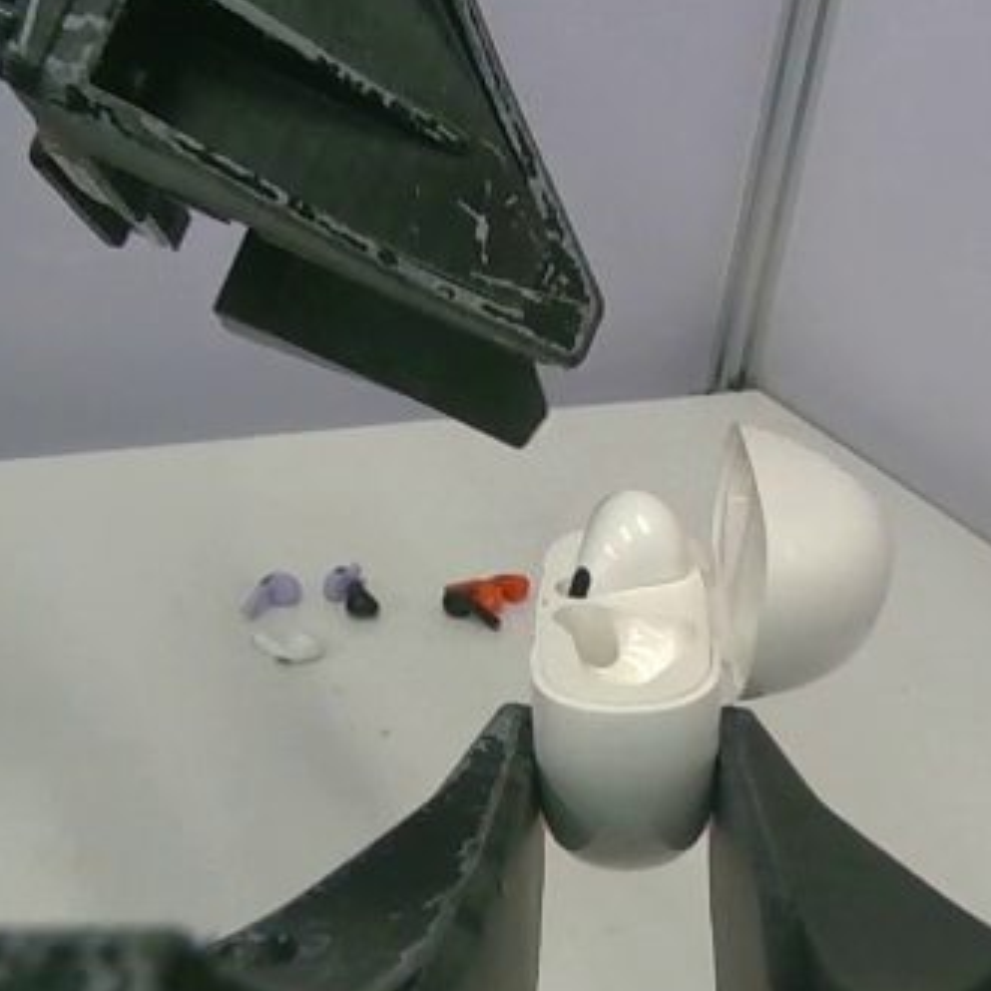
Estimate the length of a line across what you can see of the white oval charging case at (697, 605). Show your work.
Physical span ≈ 4.7 cm
Opposite edges: (543, 789), (822, 457)
Apparent span = √((822 − 543)² + (789 − 457)²) = 434 px
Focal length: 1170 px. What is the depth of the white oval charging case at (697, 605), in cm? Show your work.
Depth = focal length × physical span / apparent span = 1170 × 4.7 / 434 = 12.7 cm
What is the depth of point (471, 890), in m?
0.09
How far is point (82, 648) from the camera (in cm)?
50.4
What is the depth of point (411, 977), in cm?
6.8
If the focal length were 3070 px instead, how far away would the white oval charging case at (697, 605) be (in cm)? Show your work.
Depth = focal length × physical span / apparent span = 3070 × 4.7 / 434 = 33.2 cm
